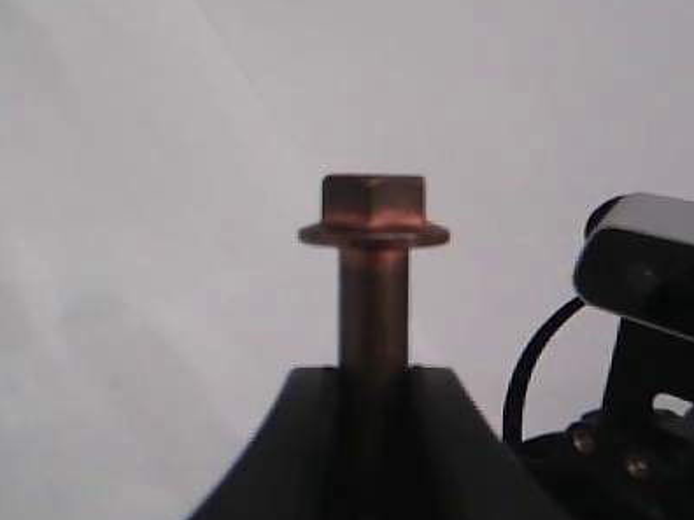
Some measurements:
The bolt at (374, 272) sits 108mm from the camera.
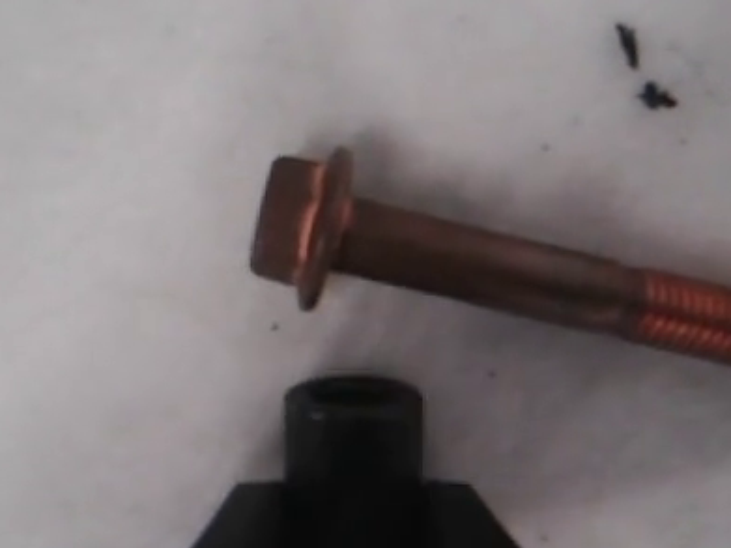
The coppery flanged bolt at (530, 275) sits 112mm from the camera.
